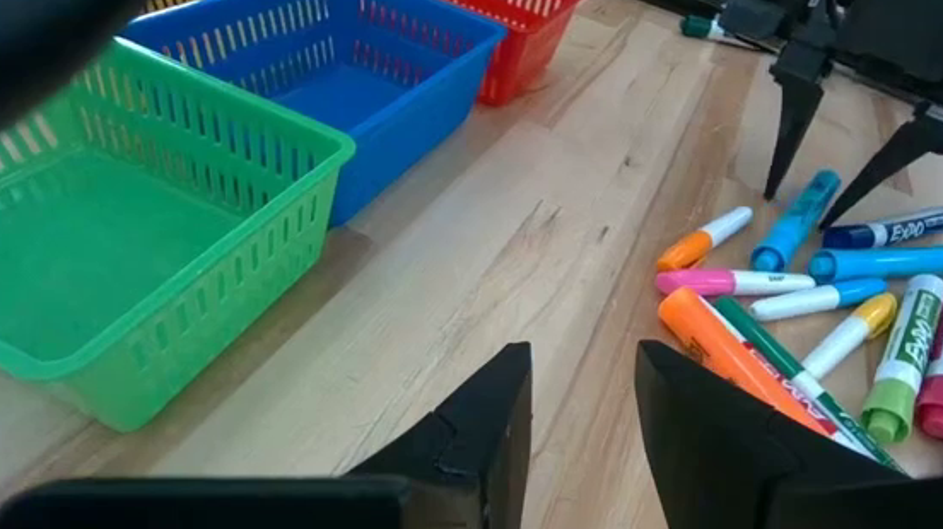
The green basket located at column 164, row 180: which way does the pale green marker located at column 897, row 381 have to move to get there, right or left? Left.
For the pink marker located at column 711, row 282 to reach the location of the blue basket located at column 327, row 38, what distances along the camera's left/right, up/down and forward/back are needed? Left by 20.4 cm, up by 14.3 cm and forward by 6.9 cm.
